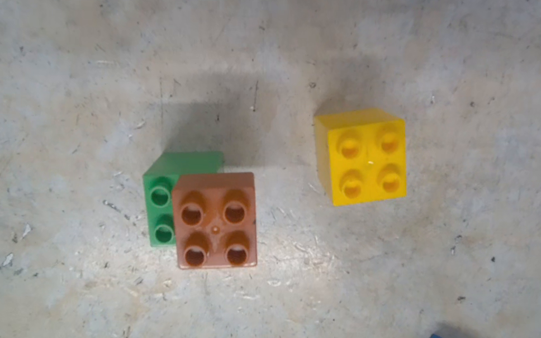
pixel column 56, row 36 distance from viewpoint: 7.0 in
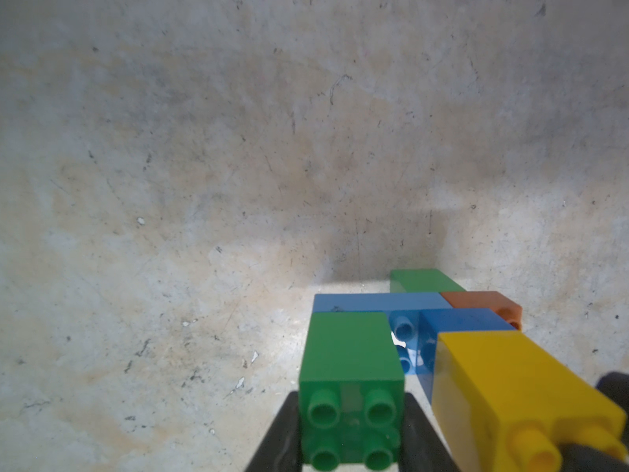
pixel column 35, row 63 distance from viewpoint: 5.9 in
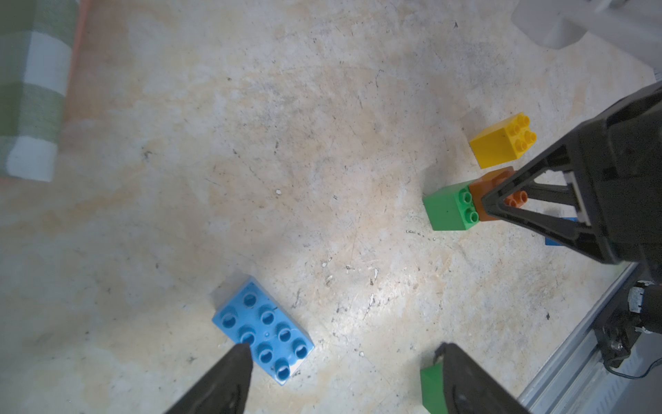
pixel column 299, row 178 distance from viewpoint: 7.0 in
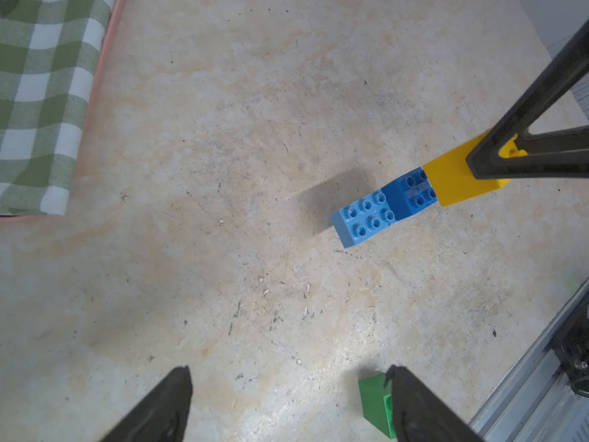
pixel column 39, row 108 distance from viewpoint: 7.2 in
